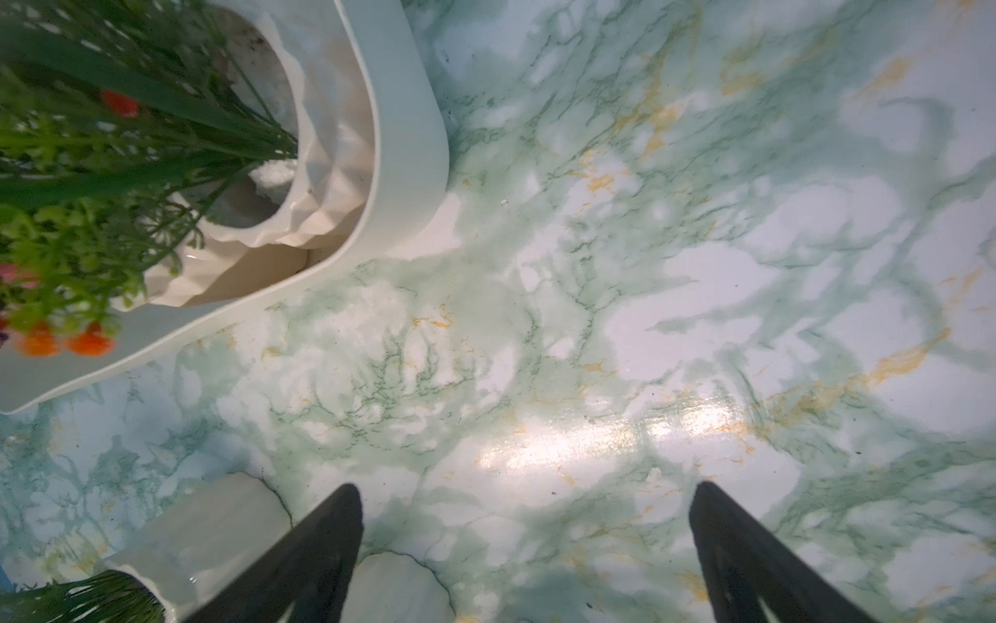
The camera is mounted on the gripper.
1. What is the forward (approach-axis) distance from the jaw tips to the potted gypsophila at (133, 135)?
Estimated 43mm.
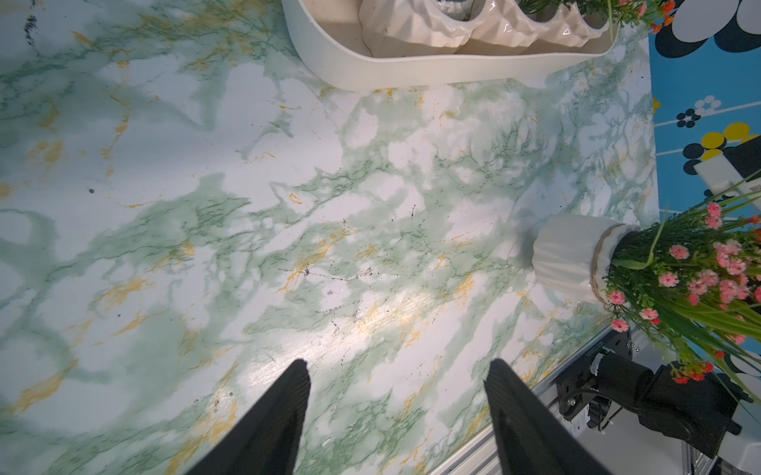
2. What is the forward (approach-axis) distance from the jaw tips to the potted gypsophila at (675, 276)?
Estimated 112mm.
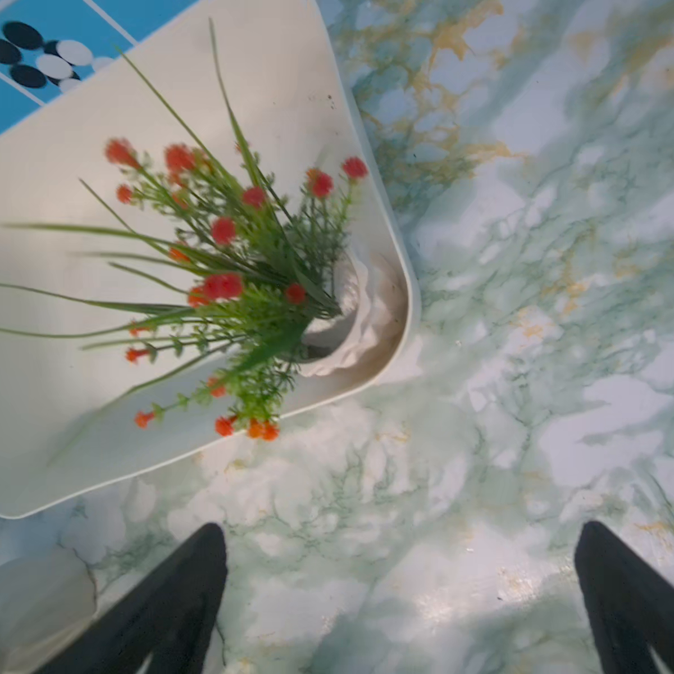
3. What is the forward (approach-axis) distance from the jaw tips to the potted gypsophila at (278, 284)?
Estimated 96mm.
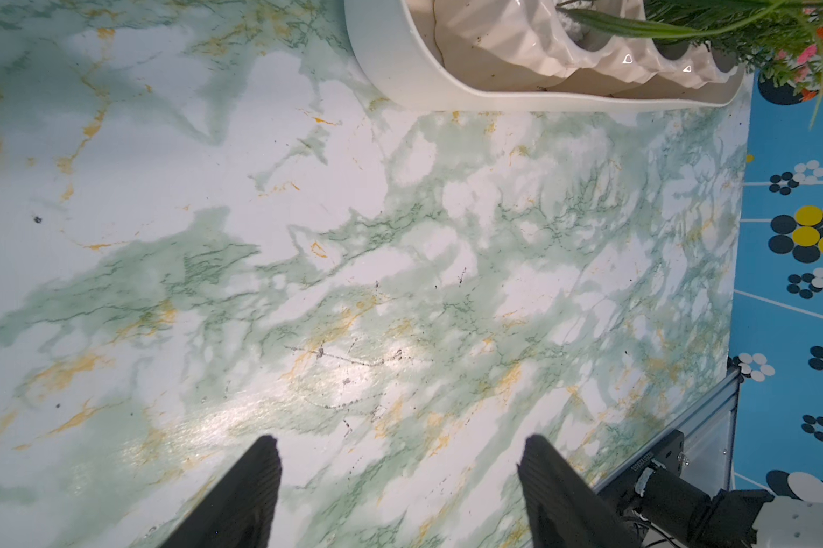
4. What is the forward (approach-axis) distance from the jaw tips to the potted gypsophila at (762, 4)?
Estimated 154mm.
